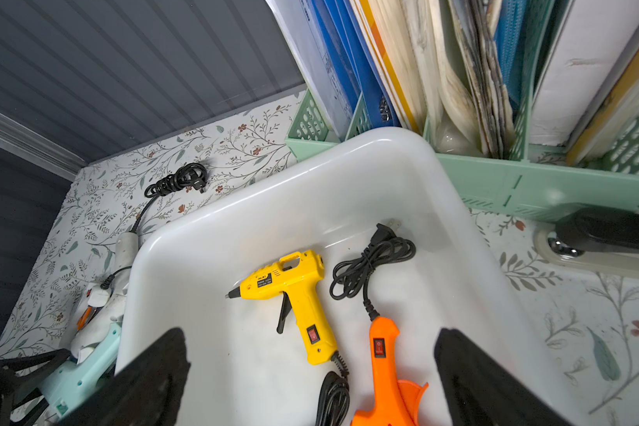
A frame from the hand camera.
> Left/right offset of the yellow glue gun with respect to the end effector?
3.6 cm left
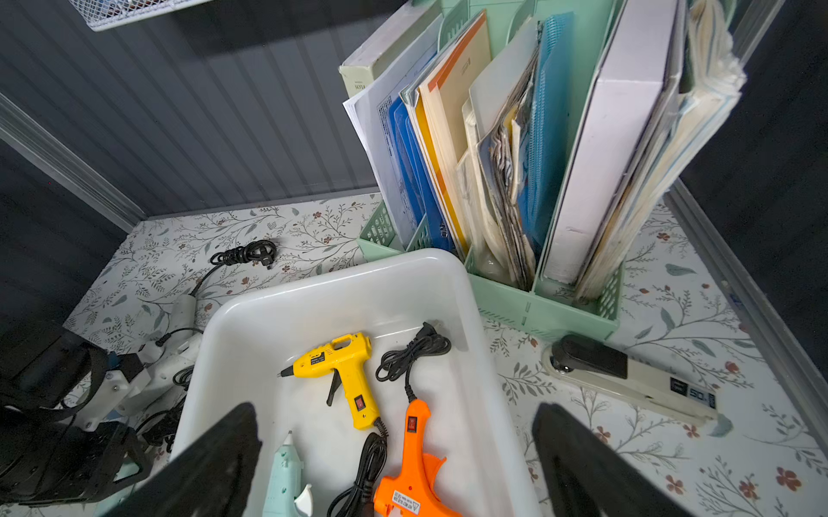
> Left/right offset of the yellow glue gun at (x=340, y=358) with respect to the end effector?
8.3 cm left
